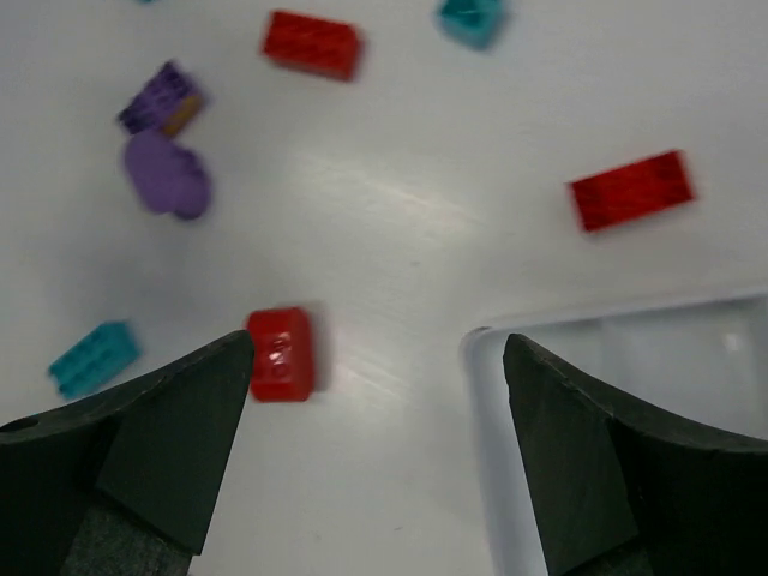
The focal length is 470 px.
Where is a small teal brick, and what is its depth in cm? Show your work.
Position in the image: (105, 353)
Endpoints: (59, 389), (130, 332)
Apparent size = sqrt((130 - 59)**2 + (389 - 332)**2) = 91 px
True size ~ 6.7 cm
Distance = focal length * true size / apparent size = 470 * 6.7 / 91 = 34.6 cm
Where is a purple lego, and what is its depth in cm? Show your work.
Position in the image: (172, 183)
Endpoints: (146, 131), (190, 219)
Apparent size = sqrt((190 - 146)**2 + (219 - 131)**2) = 98 px
True size ~ 6.5 cm
Distance = focal length * true size / apparent size = 470 * 6.5 / 98 = 31.2 cm
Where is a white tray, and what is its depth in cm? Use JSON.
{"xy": [689, 354], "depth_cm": 26.8}
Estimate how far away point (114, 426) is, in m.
0.078
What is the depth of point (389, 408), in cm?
31.3
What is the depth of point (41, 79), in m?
0.379
